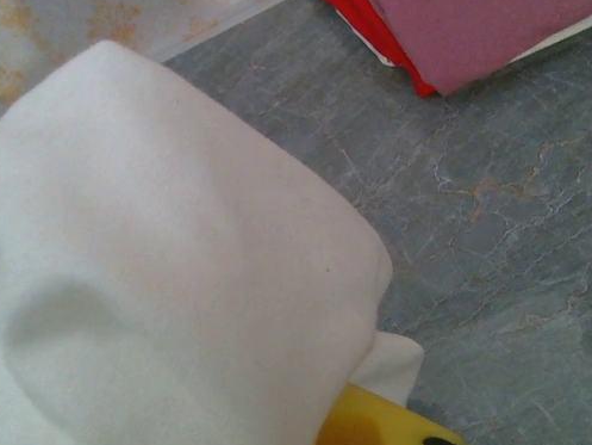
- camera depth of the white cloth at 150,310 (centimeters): 6
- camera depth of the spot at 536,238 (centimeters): 27
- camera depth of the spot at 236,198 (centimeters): 7
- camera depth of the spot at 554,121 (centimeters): 30
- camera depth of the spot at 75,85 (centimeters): 7
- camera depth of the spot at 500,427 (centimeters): 24
